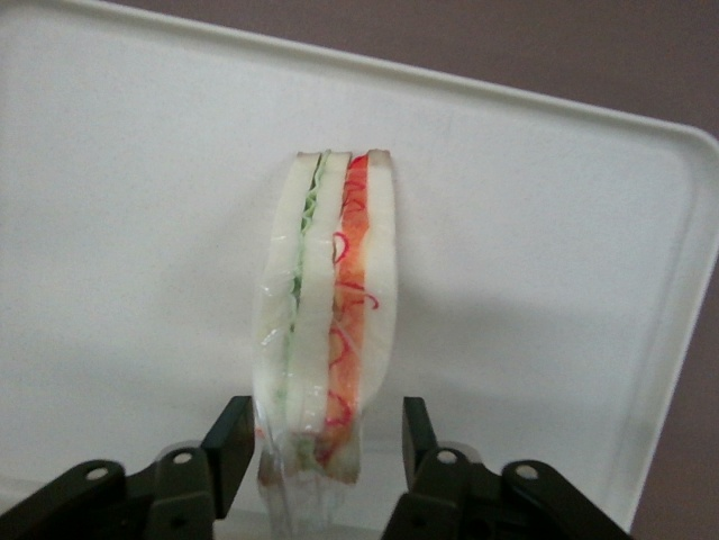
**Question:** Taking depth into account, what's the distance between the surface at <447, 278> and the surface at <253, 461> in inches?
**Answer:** 5.7

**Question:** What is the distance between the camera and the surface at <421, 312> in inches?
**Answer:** 9.1

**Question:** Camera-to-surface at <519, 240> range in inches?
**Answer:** 8.9

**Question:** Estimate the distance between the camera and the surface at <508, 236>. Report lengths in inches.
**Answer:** 8.9

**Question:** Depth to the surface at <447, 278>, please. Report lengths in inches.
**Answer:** 9.0

